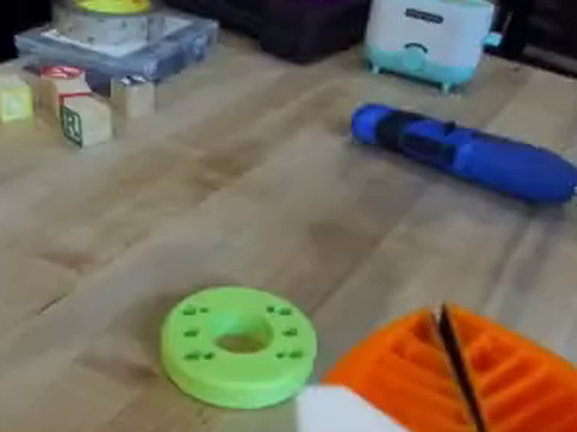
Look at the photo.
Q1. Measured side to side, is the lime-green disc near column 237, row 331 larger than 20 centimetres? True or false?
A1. false

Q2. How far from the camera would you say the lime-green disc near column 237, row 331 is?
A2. 42 centimetres or so.

